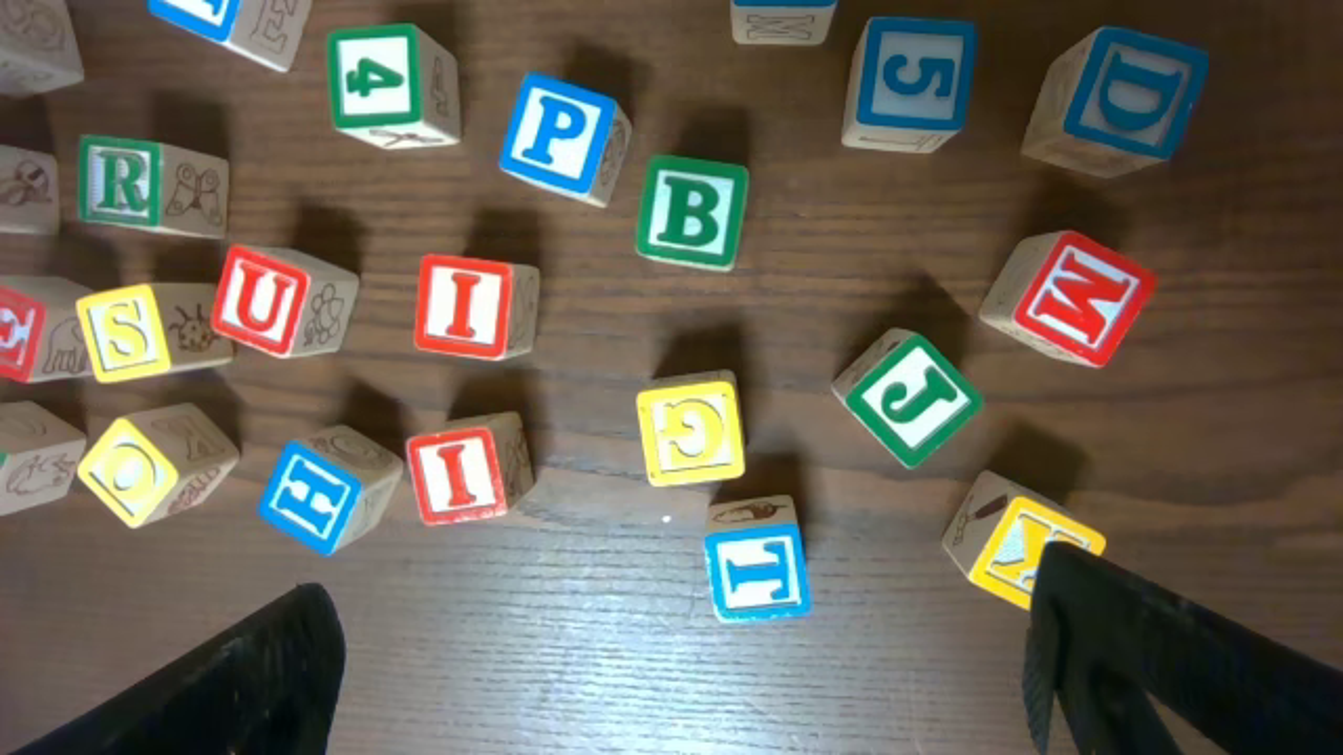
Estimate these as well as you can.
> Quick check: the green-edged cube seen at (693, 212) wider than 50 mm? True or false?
false
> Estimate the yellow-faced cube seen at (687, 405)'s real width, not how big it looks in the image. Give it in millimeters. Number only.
30
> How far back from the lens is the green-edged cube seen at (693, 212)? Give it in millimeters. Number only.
202
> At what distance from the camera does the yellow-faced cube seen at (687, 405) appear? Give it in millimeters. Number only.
207
